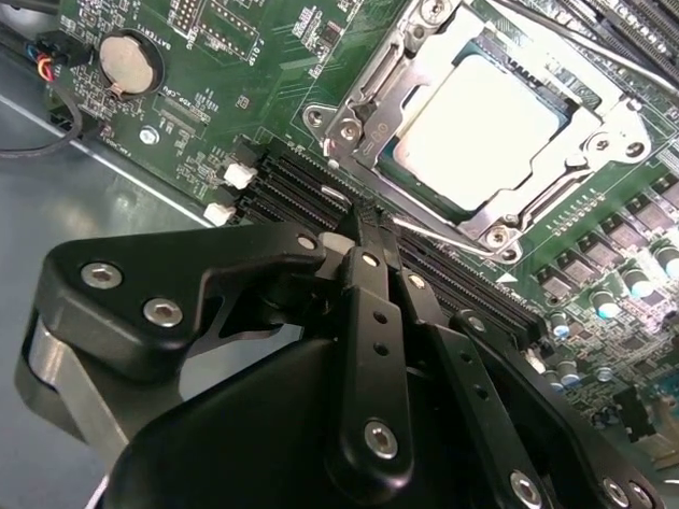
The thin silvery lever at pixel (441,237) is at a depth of 0.173 metres.
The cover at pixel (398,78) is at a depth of 0.136 metres.
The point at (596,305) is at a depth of 0.174 metres.
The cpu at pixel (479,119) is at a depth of 0.138 metres.
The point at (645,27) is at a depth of 0.122 metres.
